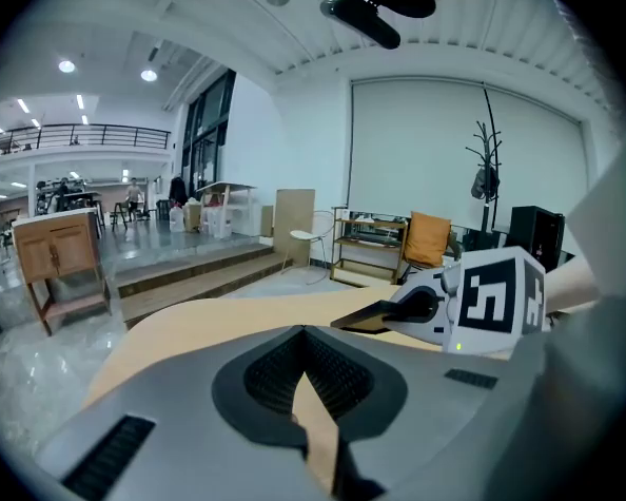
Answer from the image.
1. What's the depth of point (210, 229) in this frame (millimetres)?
Roughly 2221 mm.
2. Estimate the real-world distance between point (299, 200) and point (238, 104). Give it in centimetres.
Roughly 253.1 cm.
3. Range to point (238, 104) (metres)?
Roughly 2.265 m.
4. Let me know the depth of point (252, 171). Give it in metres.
Roughly 2.379 m.
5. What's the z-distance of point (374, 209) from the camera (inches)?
Roughly 73.4 in.
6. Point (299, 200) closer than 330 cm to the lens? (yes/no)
Yes.
